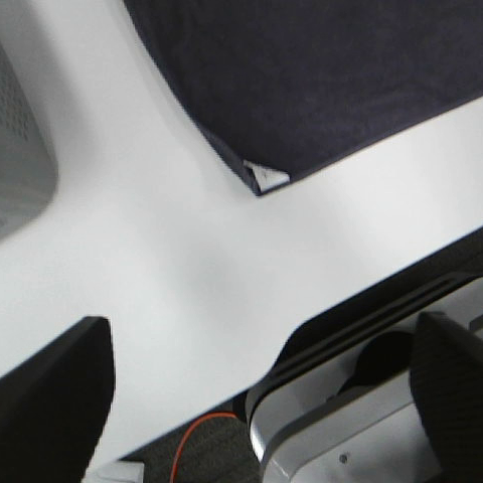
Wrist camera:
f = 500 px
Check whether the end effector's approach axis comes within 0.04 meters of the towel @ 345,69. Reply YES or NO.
NO
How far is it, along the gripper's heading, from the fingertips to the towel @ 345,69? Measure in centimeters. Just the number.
32.6
